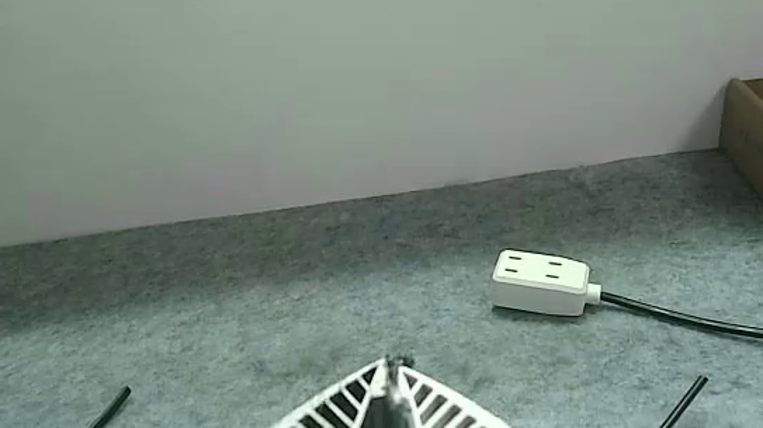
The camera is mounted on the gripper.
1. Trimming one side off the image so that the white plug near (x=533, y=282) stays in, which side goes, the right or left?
left
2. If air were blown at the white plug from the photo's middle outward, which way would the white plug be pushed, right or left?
right
